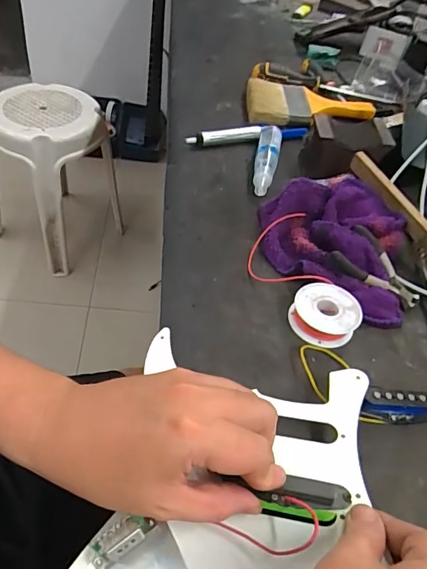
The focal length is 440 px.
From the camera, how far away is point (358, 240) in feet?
1.57

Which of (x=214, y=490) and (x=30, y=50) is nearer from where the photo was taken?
(x=214, y=490)

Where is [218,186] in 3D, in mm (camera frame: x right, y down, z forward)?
(4, -120, 572)

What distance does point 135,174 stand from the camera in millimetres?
1902

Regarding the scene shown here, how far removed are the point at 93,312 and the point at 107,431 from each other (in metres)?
1.17

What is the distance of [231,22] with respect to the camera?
3.329 ft

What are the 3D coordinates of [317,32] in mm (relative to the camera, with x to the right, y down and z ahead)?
(210, -517, 1004)

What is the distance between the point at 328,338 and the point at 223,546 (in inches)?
8.33

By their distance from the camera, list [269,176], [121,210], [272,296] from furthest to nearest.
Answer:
[121,210], [269,176], [272,296]

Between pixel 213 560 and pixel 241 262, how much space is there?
0.962 ft

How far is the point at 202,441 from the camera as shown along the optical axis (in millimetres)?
228

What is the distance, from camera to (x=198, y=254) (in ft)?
1.58

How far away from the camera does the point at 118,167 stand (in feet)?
6.30

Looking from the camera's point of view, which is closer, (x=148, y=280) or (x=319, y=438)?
(x=319, y=438)

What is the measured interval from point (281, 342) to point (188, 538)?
0.20 metres

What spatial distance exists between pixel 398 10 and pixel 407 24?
3.2cm

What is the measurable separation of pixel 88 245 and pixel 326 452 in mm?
1529

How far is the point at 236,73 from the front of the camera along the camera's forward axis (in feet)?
2.66

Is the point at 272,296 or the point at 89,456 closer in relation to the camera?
the point at 89,456

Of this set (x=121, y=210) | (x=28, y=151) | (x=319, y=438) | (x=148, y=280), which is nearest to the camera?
(x=319, y=438)

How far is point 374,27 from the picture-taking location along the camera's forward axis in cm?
93.8

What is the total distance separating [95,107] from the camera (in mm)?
1300

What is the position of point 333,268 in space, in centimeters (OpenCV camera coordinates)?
(11.7, -1.4, 45.4)
